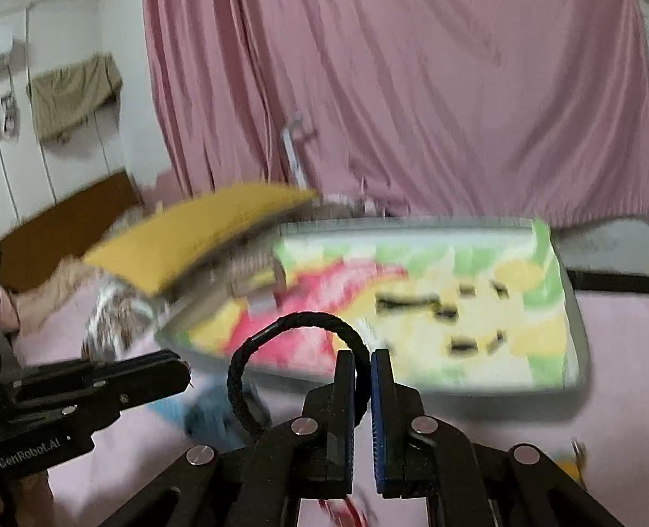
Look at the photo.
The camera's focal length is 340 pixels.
Tell me how far into the scene point x=210, y=27 sits, measured from the camera. [centimetres] Return JSON. Answer: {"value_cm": 129}
Tell me how far into the scene point x=144, y=153 sits, measured from the camera. [centimetres] Return JSON. Answer: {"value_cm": 213}
Tell me how far into the scene point x=365, y=49 sits, measured from the camera. [centimetres] Return JSON. Answer: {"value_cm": 112}
